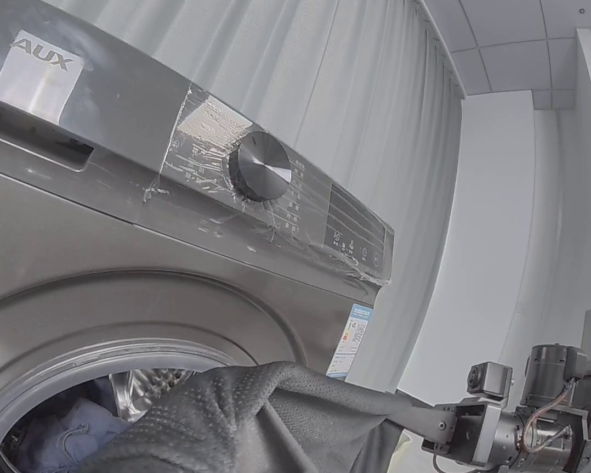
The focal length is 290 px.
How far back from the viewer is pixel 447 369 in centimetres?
216.4

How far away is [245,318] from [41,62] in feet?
0.894

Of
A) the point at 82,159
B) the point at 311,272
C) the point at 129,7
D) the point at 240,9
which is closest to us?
the point at 82,159

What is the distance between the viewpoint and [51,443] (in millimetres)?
266

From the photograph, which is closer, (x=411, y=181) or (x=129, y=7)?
(x=129, y=7)

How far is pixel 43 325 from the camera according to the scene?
147mm

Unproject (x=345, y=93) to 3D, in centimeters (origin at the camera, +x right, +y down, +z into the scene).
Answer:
(25.1, -65.0, 125.2)

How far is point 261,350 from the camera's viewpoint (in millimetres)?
299

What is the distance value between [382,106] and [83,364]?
1.678 meters

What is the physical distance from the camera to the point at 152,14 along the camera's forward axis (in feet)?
2.002

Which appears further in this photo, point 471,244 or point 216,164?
point 471,244

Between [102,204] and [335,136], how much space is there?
1.191 meters

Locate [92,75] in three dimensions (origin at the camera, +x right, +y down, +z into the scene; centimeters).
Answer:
(-12.7, -10.8, 13.8)

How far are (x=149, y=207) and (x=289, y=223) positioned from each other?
132 mm

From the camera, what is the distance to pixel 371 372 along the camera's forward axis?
6.394ft

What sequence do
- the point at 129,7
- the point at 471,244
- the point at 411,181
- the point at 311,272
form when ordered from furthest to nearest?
the point at 471,244 → the point at 411,181 → the point at 129,7 → the point at 311,272

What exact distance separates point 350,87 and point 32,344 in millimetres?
1451

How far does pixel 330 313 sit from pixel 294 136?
84.1 cm

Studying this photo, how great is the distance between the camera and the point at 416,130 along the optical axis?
1.837 metres

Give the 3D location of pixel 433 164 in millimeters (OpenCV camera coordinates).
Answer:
(1070, -530, 2122)

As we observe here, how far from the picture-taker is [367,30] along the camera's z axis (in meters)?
1.353

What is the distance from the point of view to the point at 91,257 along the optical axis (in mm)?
158

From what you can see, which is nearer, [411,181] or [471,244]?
[411,181]
